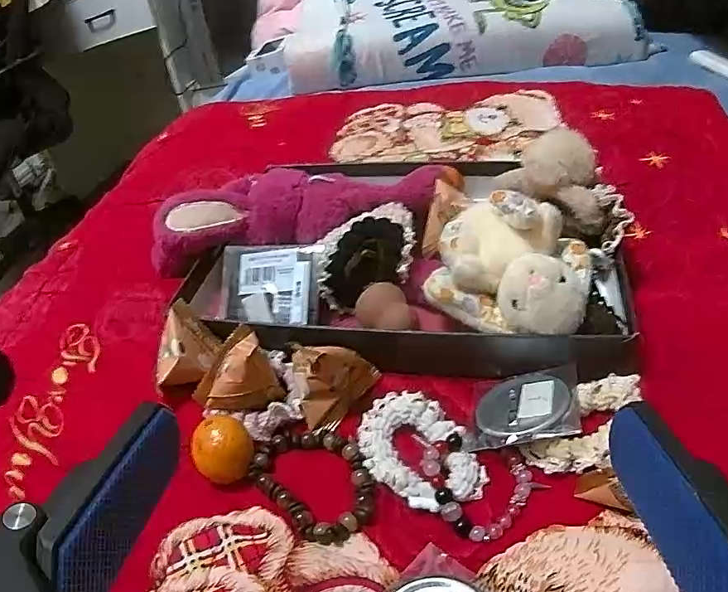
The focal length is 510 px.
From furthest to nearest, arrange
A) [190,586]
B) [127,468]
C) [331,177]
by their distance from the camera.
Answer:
1. [331,177]
2. [190,586]
3. [127,468]

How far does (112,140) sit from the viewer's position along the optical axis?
61.59 inches

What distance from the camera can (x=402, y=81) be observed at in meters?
0.765

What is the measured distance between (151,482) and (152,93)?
61.75 inches

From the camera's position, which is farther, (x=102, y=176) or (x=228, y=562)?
(x=102, y=176)

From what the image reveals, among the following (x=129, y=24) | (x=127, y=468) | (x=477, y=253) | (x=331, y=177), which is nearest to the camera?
(x=127, y=468)

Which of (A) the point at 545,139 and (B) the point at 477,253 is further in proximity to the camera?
(A) the point at 545,139

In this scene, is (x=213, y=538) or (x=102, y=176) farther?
(x=102, y=176)

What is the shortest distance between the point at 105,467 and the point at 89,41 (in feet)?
5.393

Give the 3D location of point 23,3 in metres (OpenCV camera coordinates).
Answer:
(-0.976, -0.785, 1.018)

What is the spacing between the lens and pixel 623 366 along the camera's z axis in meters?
0.284

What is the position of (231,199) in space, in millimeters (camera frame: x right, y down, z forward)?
(-107, -76, 396)

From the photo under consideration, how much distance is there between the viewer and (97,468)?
3.33 inches

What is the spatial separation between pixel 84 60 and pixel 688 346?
5.761ft

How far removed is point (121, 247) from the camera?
513 millimetres

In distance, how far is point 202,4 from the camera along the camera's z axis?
1148mm

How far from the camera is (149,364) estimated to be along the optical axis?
370mm

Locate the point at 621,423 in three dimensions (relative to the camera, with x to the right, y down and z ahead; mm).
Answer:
(57, 29, 101)

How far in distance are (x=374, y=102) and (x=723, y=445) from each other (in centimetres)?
62.1

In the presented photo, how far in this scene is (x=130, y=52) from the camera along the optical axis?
1.298 metres

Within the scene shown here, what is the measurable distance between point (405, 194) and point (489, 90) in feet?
1.137

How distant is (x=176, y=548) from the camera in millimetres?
245

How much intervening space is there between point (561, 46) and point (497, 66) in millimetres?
114
